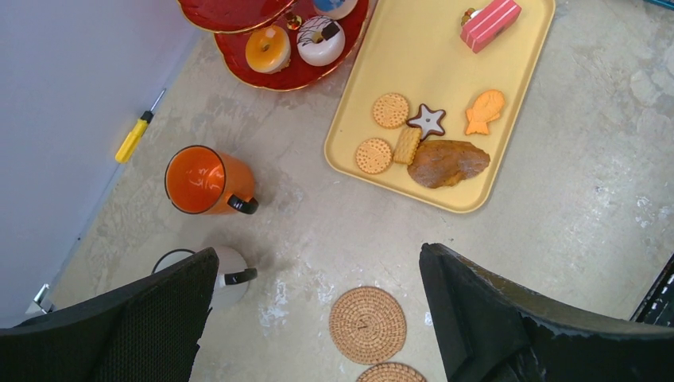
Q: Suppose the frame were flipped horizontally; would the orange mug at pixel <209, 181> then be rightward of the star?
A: Yes.
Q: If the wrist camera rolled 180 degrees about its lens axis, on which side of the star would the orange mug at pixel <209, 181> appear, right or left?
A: Right.
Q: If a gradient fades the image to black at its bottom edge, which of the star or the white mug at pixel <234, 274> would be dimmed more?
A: The white mug.
